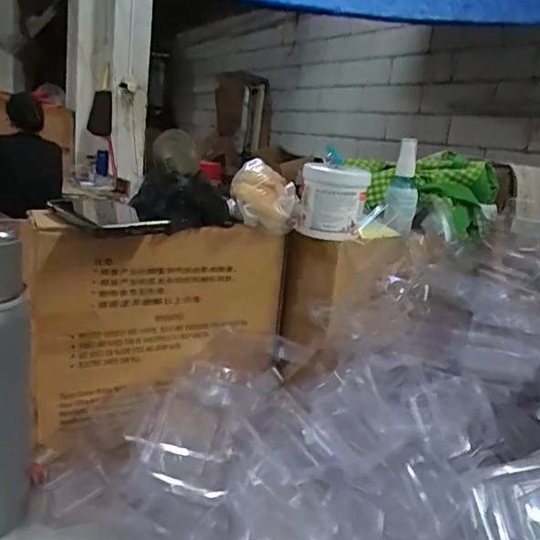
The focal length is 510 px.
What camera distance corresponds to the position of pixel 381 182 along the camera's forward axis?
2.394 ft

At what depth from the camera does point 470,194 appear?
0.686 meters

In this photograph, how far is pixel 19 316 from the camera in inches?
16.77

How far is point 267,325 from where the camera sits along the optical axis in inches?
25.26

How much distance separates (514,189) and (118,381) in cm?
58.0

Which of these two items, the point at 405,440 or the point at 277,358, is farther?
the point at 277,358

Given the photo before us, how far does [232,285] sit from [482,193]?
14.19 inches

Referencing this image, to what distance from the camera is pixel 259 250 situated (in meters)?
0.613

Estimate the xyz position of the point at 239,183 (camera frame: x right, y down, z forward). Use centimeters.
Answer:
(-3.6, -10.1, 60.3)

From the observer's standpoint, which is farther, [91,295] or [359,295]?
[359,295]

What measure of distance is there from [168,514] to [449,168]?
559mm

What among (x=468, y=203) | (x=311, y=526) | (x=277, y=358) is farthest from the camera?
(x=468, y=203)

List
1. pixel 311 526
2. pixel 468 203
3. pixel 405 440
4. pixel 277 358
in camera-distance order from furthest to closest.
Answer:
pixel 468 203 → pixel 277 358 → pixel 405 440 → pixel 311 526

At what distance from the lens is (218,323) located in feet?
2.010

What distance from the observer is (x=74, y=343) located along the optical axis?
54.6cm

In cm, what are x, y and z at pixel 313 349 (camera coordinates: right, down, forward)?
(4.9, 9.0, 57.8)

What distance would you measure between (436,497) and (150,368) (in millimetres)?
333

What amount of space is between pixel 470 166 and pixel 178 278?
0.428 m

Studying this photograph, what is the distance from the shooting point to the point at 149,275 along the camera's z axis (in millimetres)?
558

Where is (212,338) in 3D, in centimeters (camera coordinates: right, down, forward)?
(-6.8, 8.2, 61.2)

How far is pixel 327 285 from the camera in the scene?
0.591 metres

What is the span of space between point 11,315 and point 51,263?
0.102 m

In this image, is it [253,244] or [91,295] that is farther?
[253,244]
